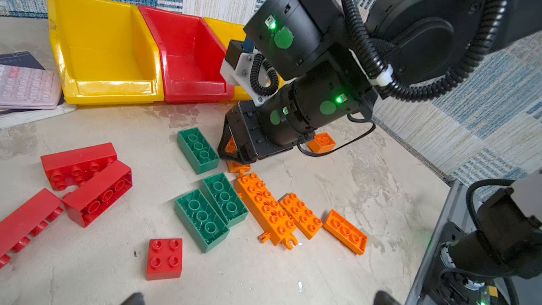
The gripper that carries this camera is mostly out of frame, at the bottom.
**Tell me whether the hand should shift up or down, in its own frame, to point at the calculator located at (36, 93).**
Up.

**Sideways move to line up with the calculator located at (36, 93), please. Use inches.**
Left 10.5 inches.

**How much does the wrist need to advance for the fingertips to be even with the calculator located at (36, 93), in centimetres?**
23.2 centimetres.

